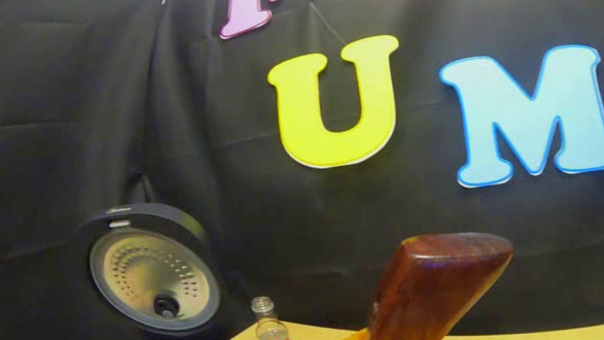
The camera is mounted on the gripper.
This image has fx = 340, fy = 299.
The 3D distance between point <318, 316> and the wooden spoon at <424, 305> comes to 0.857m.
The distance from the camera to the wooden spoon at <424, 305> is 0.073m.
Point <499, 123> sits 0.599m from the camera.
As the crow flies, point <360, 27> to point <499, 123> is 0.444m.
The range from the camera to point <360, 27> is 0.777m.
